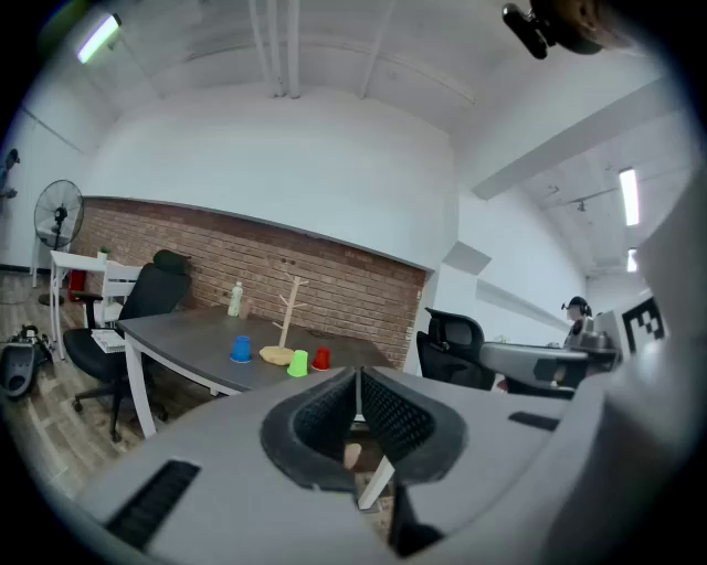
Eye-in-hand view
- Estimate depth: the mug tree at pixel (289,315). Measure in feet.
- roughly 2.1 ft
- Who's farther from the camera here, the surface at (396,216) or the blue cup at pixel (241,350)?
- the surface at (396,216)
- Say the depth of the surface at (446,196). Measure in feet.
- roughly 4.2 ft
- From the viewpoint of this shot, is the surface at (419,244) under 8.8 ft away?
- yep
